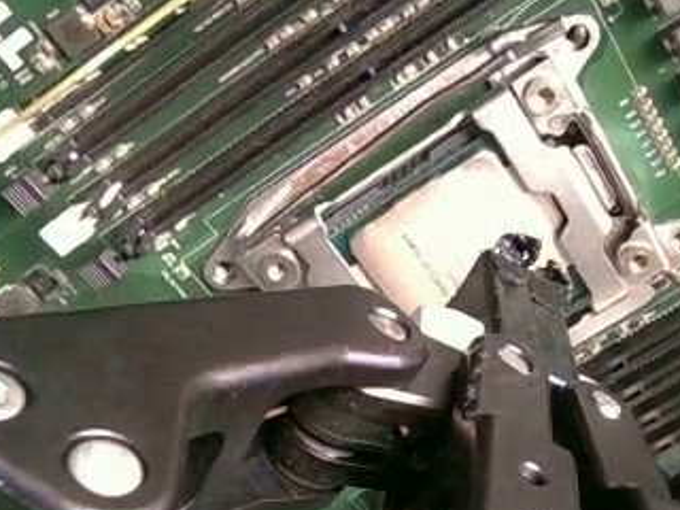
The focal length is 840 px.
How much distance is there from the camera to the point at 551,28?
17.9 centimetres

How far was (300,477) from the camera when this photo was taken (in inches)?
4.28

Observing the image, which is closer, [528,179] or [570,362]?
[570,362]

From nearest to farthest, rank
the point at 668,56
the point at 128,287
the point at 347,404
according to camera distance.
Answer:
the point at 347,404 → the point at 668,56 → the point at 128,287

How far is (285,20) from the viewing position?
0.582ft

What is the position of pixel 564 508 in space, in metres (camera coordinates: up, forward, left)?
(-0.027, 0.086, -0.024)

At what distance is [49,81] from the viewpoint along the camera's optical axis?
0.185m

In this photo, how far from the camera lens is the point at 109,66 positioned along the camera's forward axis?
179 mm

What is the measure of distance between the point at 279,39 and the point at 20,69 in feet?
0.174

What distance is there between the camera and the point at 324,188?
191 millimetres

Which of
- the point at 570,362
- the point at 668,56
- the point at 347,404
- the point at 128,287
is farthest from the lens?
the point at 128,287

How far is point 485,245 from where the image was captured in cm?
19.0

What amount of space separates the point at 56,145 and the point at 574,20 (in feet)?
0.362

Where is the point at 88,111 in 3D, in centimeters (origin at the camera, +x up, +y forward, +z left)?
(2.9, 18.4, 5.1)

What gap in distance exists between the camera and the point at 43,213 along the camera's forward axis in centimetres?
19.5

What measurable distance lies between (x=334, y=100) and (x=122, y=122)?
4.4 cm

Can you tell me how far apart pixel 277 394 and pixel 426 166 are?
0.330 ft

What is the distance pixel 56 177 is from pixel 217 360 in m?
0.100

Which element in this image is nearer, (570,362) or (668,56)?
(570,362)

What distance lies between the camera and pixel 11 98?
7.34 inches

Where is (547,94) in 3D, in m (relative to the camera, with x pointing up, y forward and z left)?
(0.034, 0.180, -0.044)

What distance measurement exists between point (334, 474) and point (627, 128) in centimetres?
11.7

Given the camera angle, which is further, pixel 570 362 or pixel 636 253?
pixel 636 253
